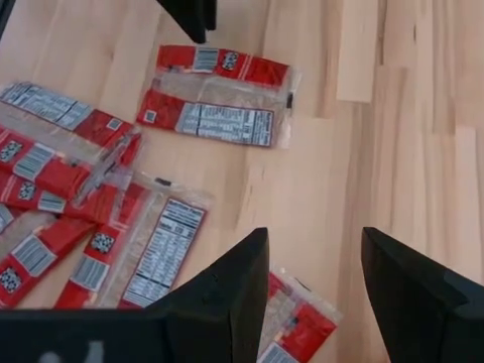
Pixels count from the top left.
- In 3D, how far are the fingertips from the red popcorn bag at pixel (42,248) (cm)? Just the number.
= 34.1
